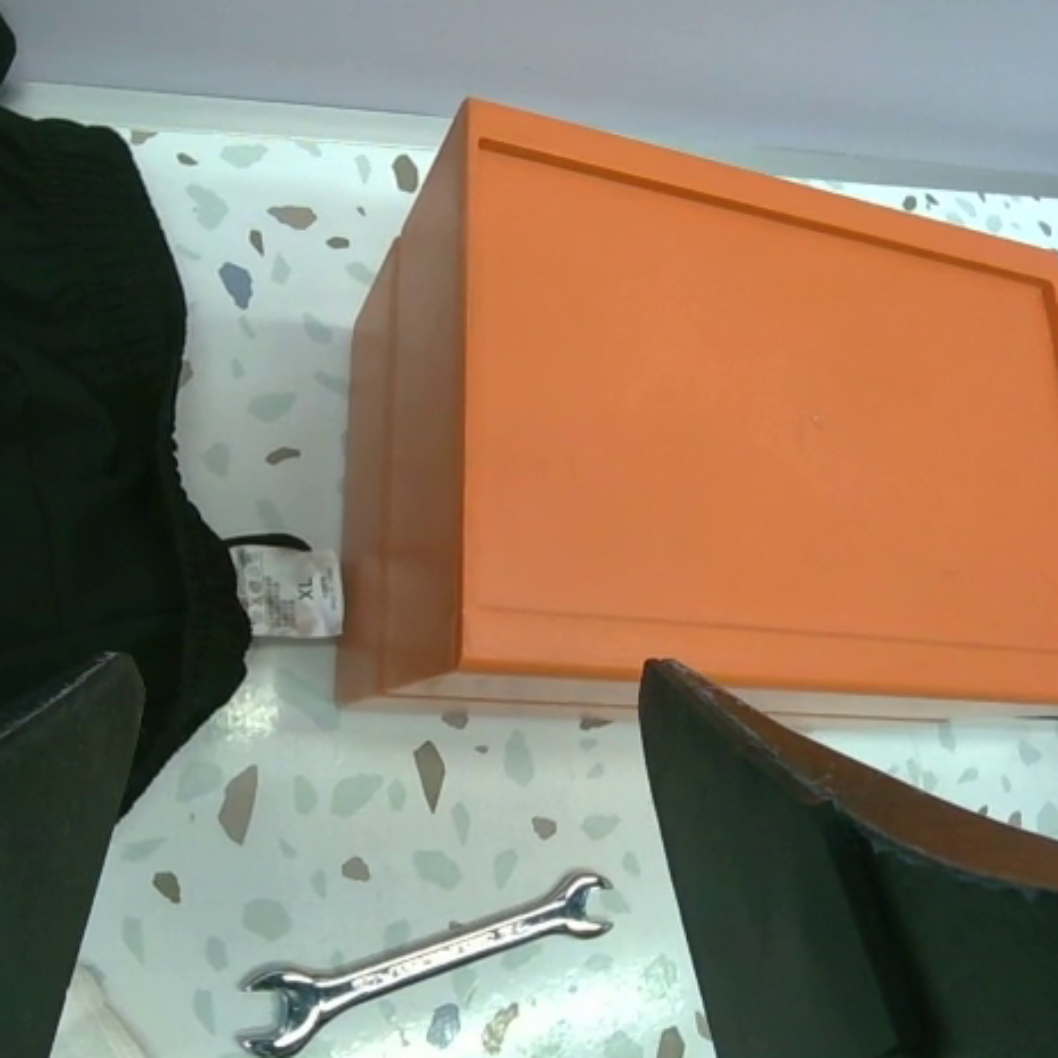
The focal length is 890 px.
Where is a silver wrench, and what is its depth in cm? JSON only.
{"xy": [313, 995], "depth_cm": 31.3}
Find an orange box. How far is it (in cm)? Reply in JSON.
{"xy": [753, 429], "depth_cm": 25.6}
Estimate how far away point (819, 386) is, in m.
0.268
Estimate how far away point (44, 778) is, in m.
0.110
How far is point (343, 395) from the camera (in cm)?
37.8
